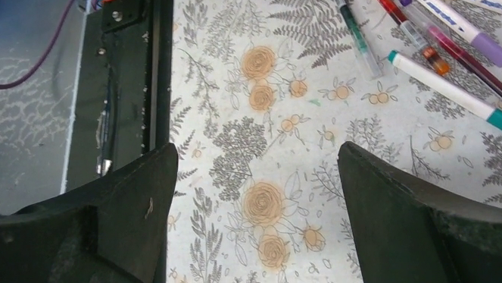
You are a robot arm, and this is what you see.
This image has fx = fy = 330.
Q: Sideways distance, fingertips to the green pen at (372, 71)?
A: 104 mm to the right
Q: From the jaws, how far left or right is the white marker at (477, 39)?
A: 180 mm to the right
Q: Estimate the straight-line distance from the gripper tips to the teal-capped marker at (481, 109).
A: 202 mm
